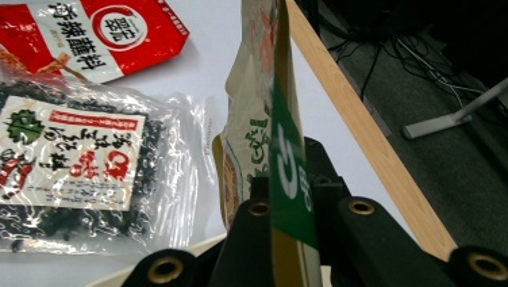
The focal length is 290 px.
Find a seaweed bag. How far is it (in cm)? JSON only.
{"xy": [99, 169], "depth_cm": 27.6}
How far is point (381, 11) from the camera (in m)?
1.522
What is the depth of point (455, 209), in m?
1.322
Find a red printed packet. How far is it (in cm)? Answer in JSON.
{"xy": [95, 34], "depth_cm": 37.1}
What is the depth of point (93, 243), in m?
0.259
